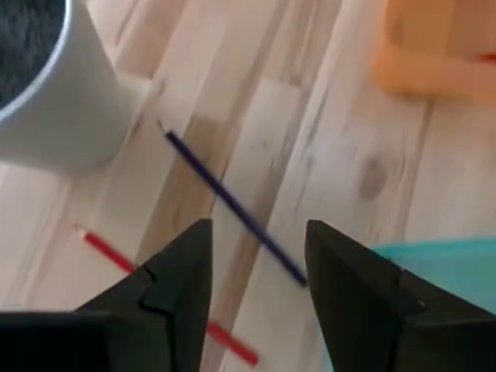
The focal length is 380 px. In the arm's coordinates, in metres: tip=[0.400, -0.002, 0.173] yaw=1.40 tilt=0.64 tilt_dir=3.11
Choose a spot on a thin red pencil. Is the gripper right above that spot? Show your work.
Thin red pencil: pixel (217, 332)
Spot straight below the gripper: (270, 266)
Error right in the picture ≈ -0.040 m
Error up in the picture ≈ -0.046 m
Picture right, in the arm's axes = (cos(yaw), sin(yaw)) = (cos(1.40), sin(1.40)) = (0.170, 0.985)
Picture up, in the arm's axes = (-sin(yaw), cos(yaw)) = (-0.985, 0.170)
Move = error right * picture right + error up * picture up = -0.040 * (0.170, 0.985) + (-0.046) * (-0.985, 0.170) = (0.039, -0.047) m
New position = tip + move = (0.400, -0.002) + (0.039, -0.047) = (0.439, -0.049) m
Distance to move = sqrt(0.039^2 + (-0.047)^2) = 0.061 m
Lined up (within 0.02 m)? 0.061 >= 0.02, so no
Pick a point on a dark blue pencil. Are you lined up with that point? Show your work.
Dark blue pencil: pixel (256, 228)
Spot straight below the gripper: (270, 266)
Error right in the picture ≈ -0.010 m
Error up in the picture ≈ 0.028 m
Picture right, in the arm's axes = (cos(yaw), sin(yaw)) = (cos(1.40), sin(1.40)) = (0.170, 0.985)
Picture up, in the arm's axes = (-sin(yaw), cos(yaw)) = (-0.985, 0.170)
Move = error right * picture right + error up * picture up = -0.010 * (0.170, 0.985) + 0.028 * (-0.985, 0.170) = (-0.029, -0.005) m
New position = tip + move = (0.400, -0.002) + (-0.029, -0.005) = (0.371, -0.007) m
Distance to move = sqrt((-0.029)^2 + (-0.005)^2) = 0.029 m
Lined up (within 0.02 m)? 0.029 >= 0.02, so no
